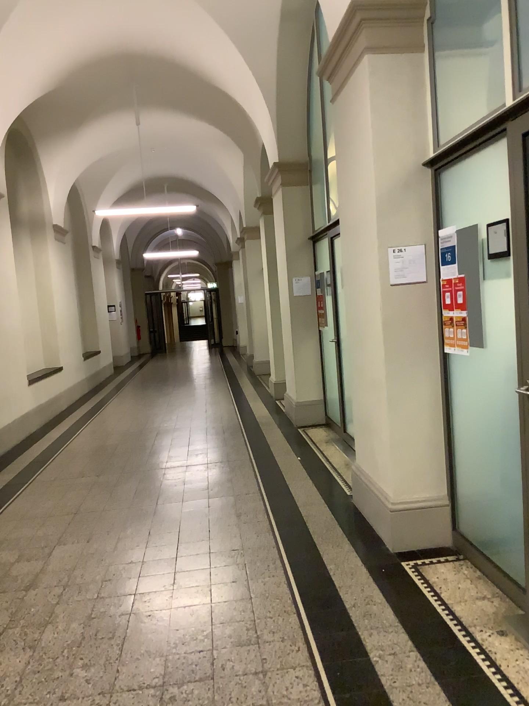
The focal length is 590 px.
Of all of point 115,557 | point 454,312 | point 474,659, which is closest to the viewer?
point 474,659

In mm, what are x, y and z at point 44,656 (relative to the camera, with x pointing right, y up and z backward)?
(-953, -1351, -2543)

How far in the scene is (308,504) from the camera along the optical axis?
4.15m

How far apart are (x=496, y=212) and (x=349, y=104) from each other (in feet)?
4.01

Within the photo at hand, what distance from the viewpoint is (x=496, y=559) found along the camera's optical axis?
3.08 m

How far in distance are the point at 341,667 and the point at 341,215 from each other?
258cm

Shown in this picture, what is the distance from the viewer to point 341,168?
11.9 feet

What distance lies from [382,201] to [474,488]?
69.1 inches

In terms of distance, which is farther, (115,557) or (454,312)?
(115,557)

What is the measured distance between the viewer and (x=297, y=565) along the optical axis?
10.6ft

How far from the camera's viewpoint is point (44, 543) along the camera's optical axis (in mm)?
3830

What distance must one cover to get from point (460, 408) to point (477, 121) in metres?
1.58

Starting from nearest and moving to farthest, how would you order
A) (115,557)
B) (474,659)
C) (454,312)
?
(474,659) → (454,312) → (115,557)

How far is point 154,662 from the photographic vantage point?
2453mm

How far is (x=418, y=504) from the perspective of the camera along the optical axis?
3389 millimetres

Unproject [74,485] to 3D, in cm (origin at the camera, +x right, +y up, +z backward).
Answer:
(-160, -118, -495)

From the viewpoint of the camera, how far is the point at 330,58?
11.3 feet

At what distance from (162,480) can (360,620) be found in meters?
2.61

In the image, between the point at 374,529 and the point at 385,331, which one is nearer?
the point at 385,331

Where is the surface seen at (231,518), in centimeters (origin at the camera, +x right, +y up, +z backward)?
(-22, -118, -399)

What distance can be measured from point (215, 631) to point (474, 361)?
187 centimetres

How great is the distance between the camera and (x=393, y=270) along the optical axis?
10.8ft

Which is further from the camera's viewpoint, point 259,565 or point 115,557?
point 115,557
